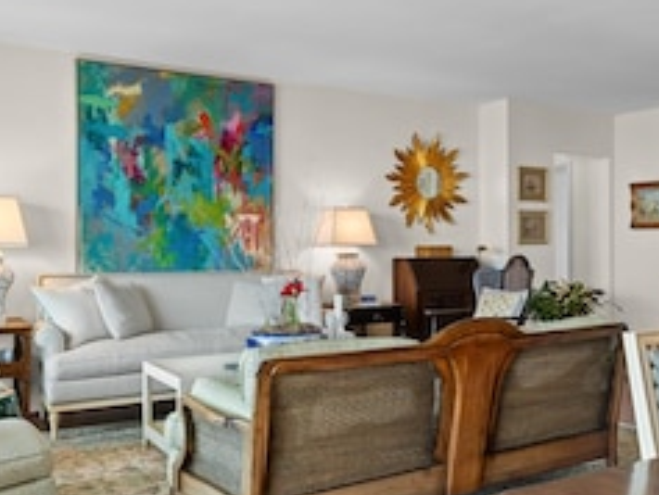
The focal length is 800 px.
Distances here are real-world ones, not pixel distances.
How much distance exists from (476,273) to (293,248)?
174 centimetres

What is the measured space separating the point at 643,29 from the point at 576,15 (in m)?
0.56

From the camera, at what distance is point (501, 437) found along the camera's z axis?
328 centimetres

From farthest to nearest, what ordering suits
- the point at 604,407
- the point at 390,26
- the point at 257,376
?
1. the point at 390,26
2. the point at 604,407
3. the point at 257,376

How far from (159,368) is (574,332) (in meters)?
2.24

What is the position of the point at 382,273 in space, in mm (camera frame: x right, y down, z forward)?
(519, 231, 7152)

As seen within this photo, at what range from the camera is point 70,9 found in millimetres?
4879

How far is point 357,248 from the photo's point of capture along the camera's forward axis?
700 centimetres

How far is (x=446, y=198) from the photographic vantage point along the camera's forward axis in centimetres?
744

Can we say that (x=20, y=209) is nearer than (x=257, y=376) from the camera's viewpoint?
No

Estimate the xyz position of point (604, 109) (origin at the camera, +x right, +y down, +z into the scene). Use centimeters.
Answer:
(282, -141, 771)

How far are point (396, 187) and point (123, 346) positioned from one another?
9.70 feet

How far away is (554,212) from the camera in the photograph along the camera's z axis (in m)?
8.16

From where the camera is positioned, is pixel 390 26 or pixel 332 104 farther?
pixel 332 104

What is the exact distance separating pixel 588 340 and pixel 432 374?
80 cm

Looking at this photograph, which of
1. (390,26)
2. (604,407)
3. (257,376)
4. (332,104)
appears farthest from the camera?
(332,104)

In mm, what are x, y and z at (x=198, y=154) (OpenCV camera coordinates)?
(-938, -716, 6297)

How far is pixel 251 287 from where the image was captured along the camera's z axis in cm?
613

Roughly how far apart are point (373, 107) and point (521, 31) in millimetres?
2300

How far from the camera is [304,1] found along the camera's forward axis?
4.52 metres

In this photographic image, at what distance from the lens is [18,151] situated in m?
5.81

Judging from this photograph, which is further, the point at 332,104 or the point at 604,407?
the point at 332,104

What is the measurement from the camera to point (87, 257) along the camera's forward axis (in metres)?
5.93
